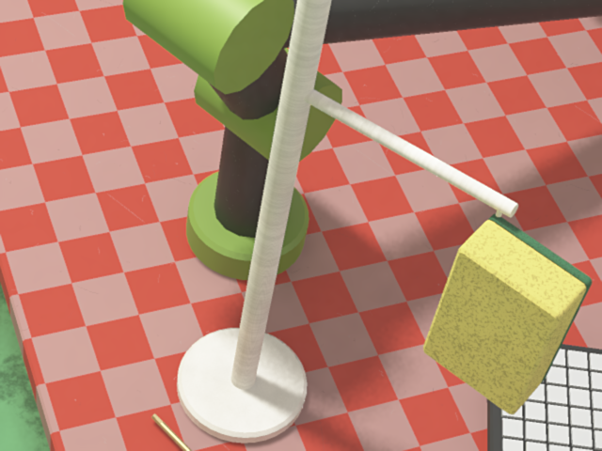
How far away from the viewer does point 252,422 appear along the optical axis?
1.177 meters

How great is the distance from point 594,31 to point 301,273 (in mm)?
458

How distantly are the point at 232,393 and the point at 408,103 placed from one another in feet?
1.267

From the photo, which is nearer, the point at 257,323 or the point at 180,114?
the point at 257,323

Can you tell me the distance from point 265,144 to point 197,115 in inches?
10.41

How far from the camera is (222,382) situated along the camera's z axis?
1.196 m

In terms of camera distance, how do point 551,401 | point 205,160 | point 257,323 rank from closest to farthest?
1. point 257,323
2. point 551,401
3. point 205,160

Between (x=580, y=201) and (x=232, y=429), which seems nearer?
(x=232, y=429)

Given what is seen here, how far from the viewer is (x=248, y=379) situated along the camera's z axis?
118.4 centimetres

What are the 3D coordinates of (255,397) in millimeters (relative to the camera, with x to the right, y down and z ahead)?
(-36, 138, 1192)

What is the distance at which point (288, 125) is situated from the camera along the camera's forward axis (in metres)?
0.953

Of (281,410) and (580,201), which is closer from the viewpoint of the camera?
(281,410)

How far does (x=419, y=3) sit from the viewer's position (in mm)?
1103

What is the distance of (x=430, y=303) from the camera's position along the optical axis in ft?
4.236

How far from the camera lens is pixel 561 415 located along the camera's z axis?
121.6 cm

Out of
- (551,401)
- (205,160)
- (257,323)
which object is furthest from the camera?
(205,160)

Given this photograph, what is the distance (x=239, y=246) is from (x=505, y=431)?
268 mm

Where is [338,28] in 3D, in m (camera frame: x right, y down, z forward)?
(0.026, -0.140, 1.062)

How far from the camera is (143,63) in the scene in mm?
1425

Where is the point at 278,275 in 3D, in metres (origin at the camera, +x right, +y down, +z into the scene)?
(-0.019, 0.043, 1.288)

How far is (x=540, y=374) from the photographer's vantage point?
0.923 metres

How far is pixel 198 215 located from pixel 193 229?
0.013 m

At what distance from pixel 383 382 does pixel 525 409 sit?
11.8cm
